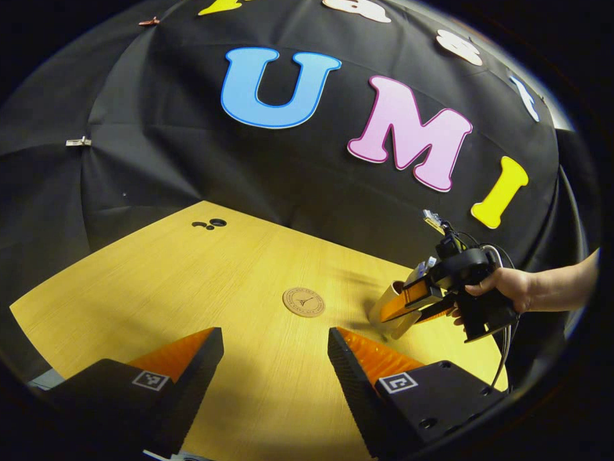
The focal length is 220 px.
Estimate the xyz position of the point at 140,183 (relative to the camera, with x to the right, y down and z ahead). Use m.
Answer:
(-0.569, -0.196, 0.563)

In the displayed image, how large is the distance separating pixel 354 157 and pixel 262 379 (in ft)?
2.088

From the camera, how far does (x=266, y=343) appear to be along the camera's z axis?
0.285 m

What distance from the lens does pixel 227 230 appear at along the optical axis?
58.7cm

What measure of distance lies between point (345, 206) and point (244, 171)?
35.5 cm

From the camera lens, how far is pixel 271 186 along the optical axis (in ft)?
2.211

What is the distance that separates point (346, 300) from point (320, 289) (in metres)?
0.068

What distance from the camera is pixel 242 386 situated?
199mm

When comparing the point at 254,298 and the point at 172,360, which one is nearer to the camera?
the point at 172,360

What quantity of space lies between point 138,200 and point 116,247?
0.349 metres

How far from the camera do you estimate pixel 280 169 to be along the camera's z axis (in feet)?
2.106

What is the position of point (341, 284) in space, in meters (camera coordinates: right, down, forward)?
(0.090, 0.153, 0.522)

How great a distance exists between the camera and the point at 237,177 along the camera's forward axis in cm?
66.7

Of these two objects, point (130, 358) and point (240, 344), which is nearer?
point (130, 358)

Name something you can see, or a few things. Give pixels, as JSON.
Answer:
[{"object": "cup", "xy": [378, 311]}]

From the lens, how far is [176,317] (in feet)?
0.851

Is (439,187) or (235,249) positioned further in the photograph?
(439,187)

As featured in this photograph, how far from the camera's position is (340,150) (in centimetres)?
59.0
